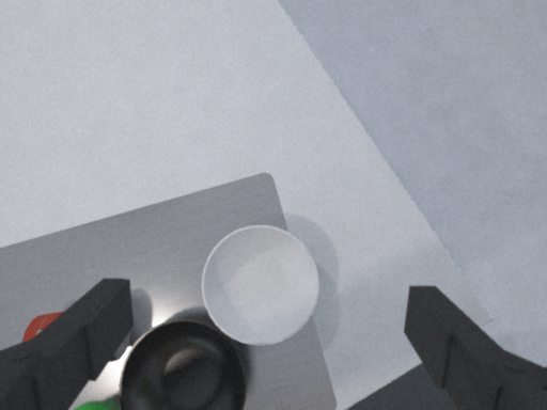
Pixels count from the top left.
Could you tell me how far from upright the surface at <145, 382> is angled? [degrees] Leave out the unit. 57
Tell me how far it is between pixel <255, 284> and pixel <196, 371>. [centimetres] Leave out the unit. 14.4
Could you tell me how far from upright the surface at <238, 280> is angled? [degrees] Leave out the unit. 85
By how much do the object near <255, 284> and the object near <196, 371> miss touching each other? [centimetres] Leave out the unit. 0.7
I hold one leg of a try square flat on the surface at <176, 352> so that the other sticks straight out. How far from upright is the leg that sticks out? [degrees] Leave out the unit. 1
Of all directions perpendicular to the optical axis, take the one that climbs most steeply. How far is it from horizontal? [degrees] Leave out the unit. 9
